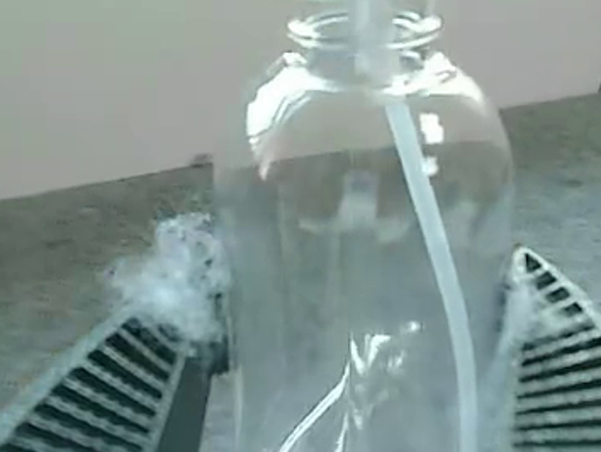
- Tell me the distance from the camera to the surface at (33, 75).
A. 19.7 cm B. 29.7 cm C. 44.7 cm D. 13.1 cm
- C. 44.7 cm
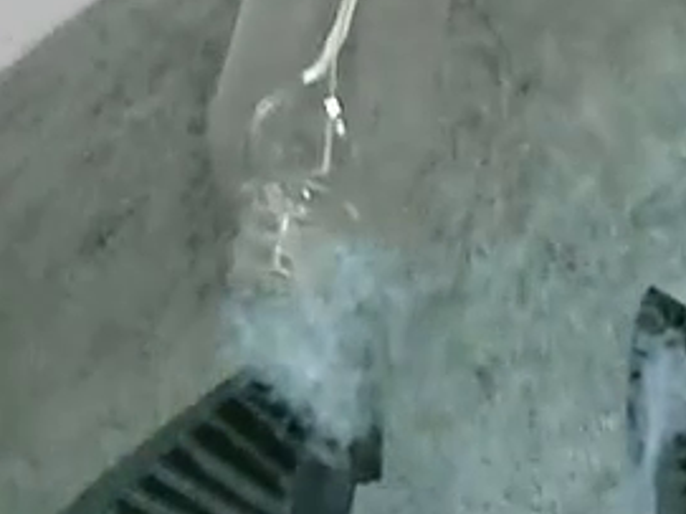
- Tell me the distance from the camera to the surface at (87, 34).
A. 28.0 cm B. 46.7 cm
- A. 28.0 cm
